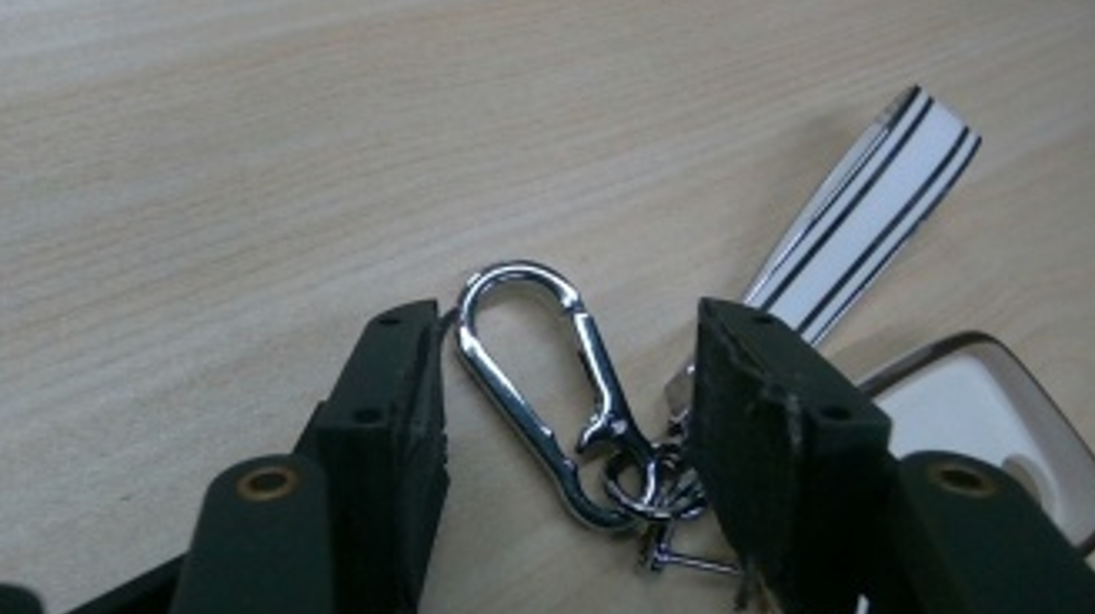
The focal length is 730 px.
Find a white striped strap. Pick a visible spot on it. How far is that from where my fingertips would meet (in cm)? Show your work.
Where the fingertips would meet: at (575, 355), depth ≈ 11.4 cm
White striped strap: at (876, 215), depth ≈ 13.4 cm
Ahead = object depth − fingertip depth = 13.4 − 11.4 = 2.0 cm
Right of the fingertips ≈ 5.7 cm
Down from the fingertips ≈ -2.5 cm
Total distance = √(ahead² + right² + down²) = √(2.0² + 5.7² + (-2.5)²) = 6.5 cm
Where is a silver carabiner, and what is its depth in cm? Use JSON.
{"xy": [542, 392], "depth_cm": 11.9}
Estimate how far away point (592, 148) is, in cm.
14.2
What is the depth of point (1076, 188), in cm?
18.2
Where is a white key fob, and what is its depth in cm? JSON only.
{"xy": [1003, 422], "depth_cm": 12.5}
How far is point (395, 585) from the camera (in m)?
0.073
